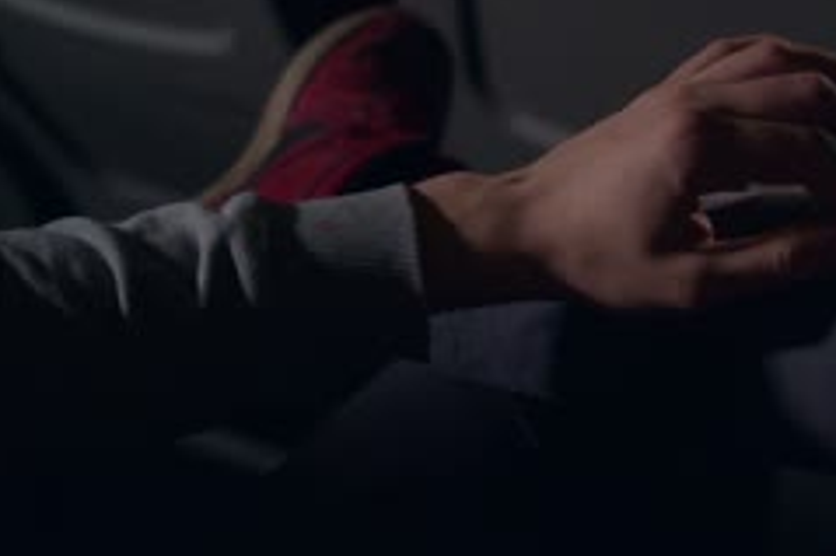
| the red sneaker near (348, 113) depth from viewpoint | 112.4cm |
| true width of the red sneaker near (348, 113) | 8.7cm |
